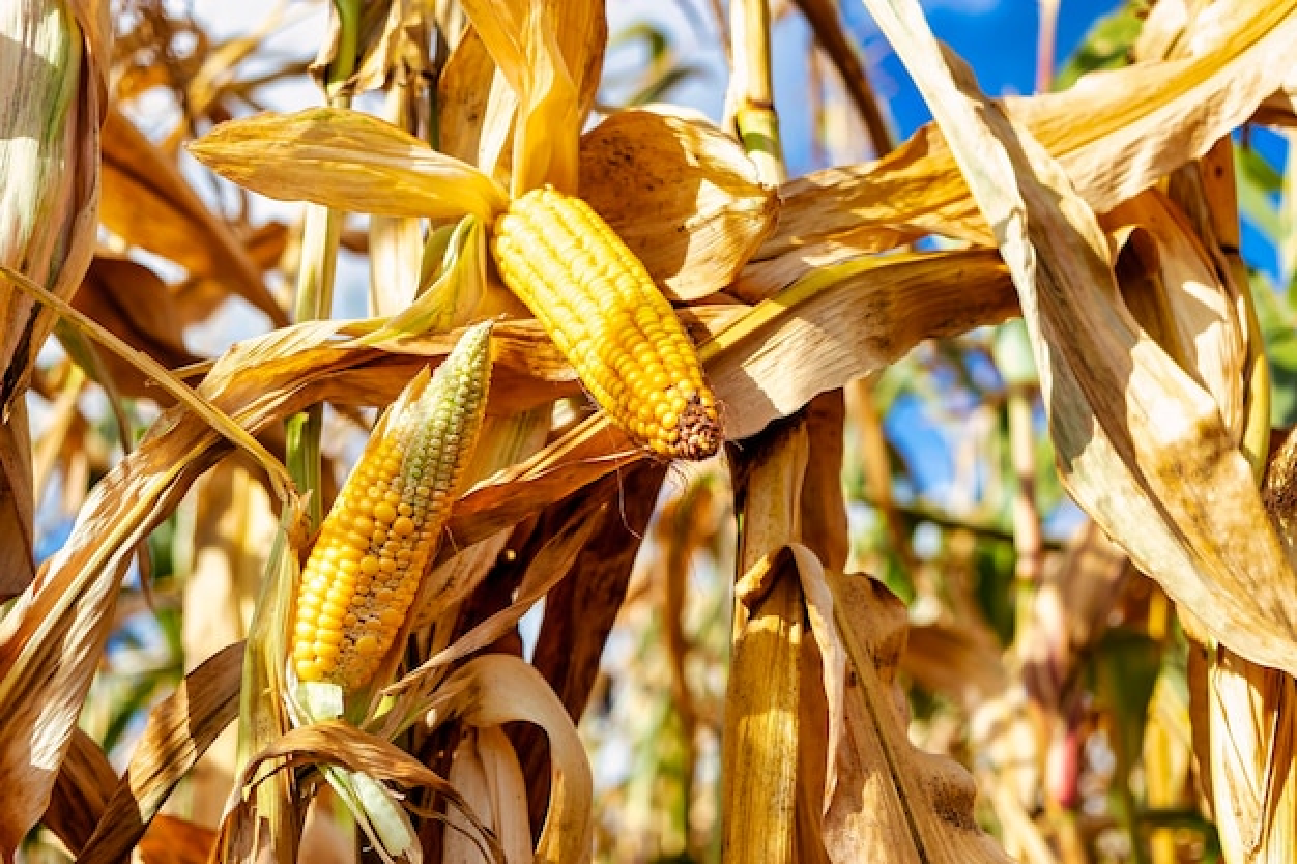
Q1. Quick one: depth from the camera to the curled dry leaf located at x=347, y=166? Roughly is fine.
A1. approx. 36 inches

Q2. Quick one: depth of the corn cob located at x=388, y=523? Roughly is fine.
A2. approx. 32 inches

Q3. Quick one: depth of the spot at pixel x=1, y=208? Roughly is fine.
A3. approx. 34 inches

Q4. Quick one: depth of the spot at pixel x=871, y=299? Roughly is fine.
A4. approx. 38 inches

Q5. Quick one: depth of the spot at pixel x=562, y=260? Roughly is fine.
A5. approx. 35 inches

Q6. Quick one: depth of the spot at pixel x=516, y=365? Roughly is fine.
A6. approx. 36 inches

